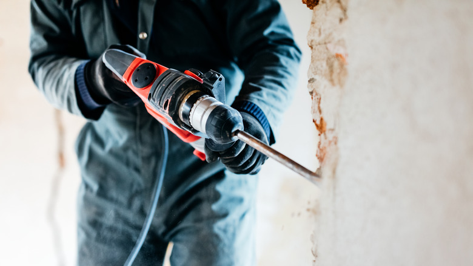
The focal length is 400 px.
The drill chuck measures 51mm across.
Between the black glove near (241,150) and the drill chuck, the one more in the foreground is the drill chuck.
